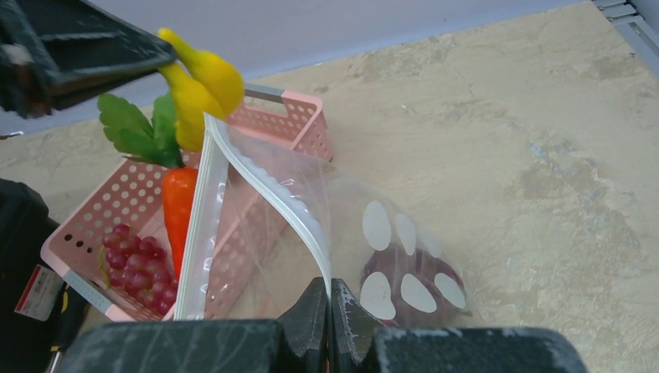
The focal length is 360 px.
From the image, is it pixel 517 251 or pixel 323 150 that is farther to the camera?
pixel 323 150

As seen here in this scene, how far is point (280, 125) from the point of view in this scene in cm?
48.4

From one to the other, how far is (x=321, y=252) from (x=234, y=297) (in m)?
0.281

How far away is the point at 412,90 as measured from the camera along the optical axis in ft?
1.657

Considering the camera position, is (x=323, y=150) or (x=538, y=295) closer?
(x=538, y=295)

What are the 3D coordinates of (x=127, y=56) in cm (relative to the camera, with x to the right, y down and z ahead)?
(-12.8, -8.3, 23.3)

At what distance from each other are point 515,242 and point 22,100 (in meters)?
0.390

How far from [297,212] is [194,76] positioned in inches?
7.33

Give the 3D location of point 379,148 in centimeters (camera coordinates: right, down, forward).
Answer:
(6.3, -4.8, 45.9)

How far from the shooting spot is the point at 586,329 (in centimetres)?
28.6

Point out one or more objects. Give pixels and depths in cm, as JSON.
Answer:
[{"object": "zip-top bag", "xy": [308, 217], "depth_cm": 14.1}]

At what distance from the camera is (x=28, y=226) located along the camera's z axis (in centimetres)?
39.5

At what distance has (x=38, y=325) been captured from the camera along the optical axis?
1.308 ft

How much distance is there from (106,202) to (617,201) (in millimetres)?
551

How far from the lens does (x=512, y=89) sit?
1.505 feet

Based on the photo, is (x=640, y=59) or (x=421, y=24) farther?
(x=421, y=24)

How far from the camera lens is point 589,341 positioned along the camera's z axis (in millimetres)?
281

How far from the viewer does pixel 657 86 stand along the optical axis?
0.405 m
